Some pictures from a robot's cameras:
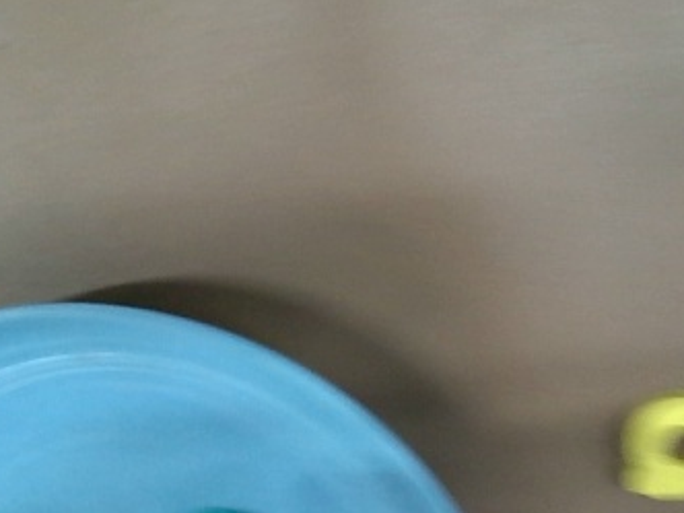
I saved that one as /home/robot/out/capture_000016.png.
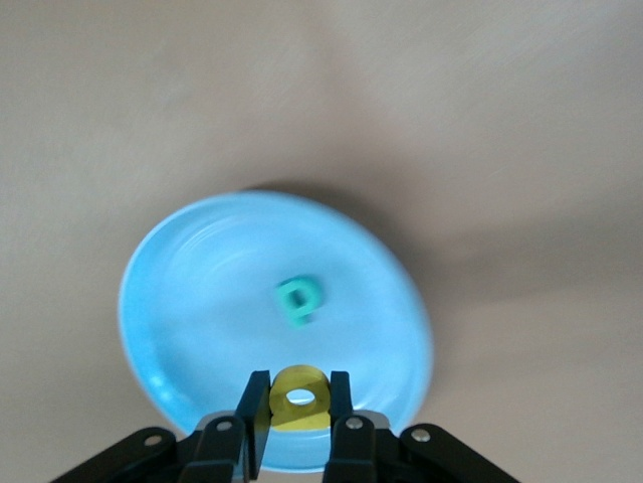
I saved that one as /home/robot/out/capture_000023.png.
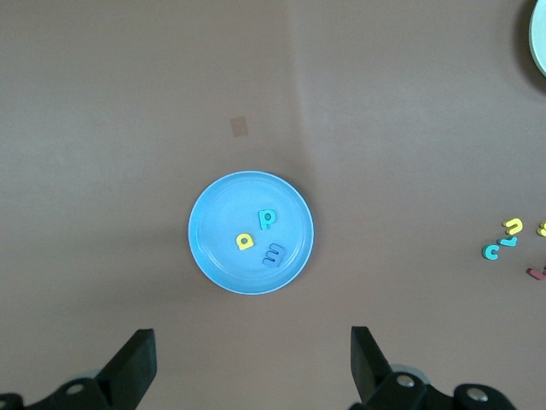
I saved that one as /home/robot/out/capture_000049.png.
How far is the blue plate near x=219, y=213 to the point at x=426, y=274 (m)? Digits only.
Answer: 0.357
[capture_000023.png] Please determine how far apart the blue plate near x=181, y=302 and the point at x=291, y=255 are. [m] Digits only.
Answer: 0.086
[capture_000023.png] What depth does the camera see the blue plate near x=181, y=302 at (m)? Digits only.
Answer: 0.259
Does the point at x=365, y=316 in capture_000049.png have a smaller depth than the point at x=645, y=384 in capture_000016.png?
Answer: No
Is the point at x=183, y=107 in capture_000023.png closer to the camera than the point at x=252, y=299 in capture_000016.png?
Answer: No
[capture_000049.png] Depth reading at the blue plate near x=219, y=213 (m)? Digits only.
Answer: 0.535
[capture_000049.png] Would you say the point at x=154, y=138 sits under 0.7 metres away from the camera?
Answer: Yes
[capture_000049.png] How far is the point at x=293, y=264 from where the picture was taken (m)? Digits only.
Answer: 0.538
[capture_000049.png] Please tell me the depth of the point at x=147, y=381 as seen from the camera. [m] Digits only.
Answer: 0.138
